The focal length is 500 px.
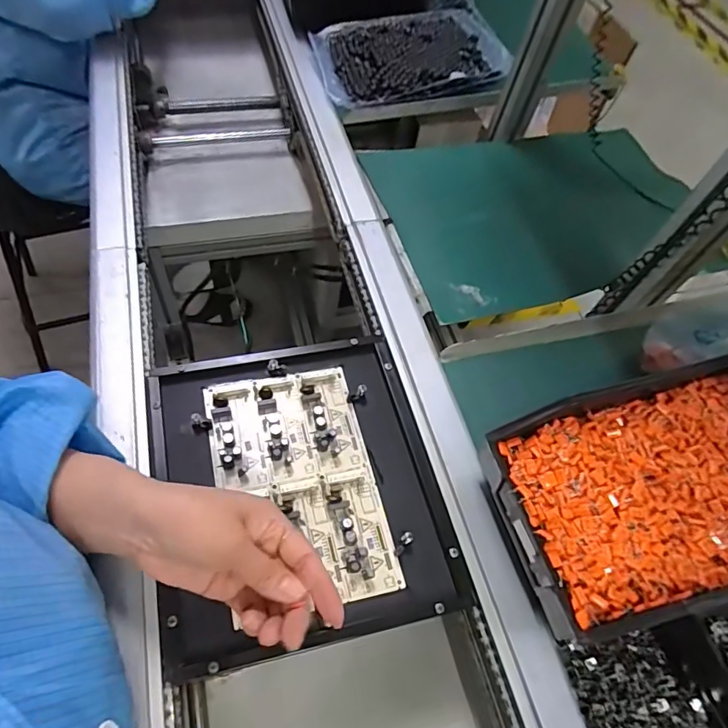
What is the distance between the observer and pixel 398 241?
608 millimetres

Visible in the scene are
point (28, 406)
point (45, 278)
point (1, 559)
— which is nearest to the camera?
point (1, 559)

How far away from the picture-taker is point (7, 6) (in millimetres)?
622

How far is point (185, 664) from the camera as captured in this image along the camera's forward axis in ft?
1.101

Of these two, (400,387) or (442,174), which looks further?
(442,174)

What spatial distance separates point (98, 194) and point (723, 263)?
0.772 m

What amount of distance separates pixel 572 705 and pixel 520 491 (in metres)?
0.155

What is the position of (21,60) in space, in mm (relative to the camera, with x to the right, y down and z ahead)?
(-508, -449, 705)

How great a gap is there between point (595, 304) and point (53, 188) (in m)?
0.924

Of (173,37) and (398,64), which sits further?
(173,37)

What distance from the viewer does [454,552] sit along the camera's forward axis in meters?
0.404

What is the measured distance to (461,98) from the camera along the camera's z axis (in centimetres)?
73.9

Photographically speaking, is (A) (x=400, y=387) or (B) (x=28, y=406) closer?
(B) (x=28, y=406)

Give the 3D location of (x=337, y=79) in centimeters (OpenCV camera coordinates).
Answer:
(-4.2, -40.8, 72.2)

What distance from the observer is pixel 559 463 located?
1.264ft

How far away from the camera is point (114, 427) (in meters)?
0.416

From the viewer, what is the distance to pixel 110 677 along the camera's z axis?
0.259 metres

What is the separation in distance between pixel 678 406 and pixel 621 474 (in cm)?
7.3

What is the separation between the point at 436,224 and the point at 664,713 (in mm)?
517

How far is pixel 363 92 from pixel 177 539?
25.87 inches

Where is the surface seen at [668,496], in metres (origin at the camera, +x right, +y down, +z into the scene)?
(0.221, 0.098, 0.381)

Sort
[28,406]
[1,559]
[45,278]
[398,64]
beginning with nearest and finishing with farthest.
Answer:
1. [1,559]
2. [28,406]
3. [398,64]
4. [45,278]

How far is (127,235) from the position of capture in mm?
532
